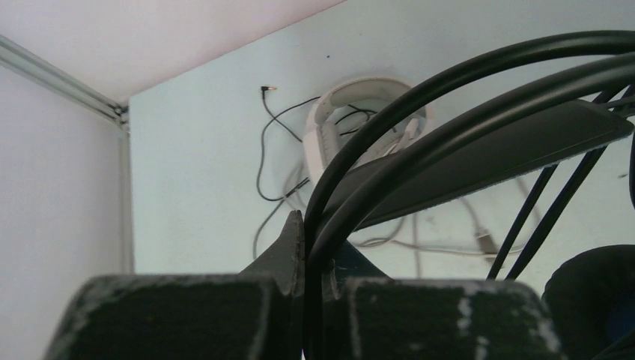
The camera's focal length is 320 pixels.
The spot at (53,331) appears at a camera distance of 3 centimetres.
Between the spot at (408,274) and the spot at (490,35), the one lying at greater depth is the spot at (490,35).
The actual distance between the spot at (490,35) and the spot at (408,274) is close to 39 centimetres.
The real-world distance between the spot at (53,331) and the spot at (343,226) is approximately 7 centimetres.
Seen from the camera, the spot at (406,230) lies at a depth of 45 centimetres.
